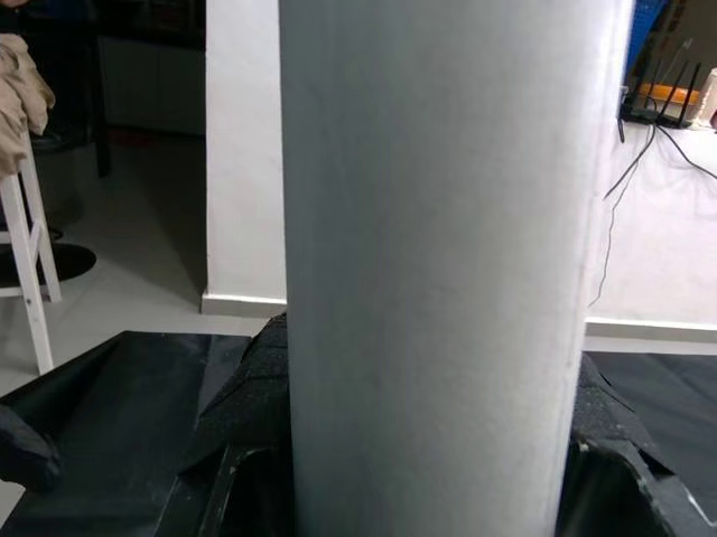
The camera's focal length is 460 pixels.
sensor-to-point at 543,148 distance (millimeters): 52
distance from camera to the point at 541,365 (millimeters): 54
the point at 379,429 observed depth (millimeters): 54
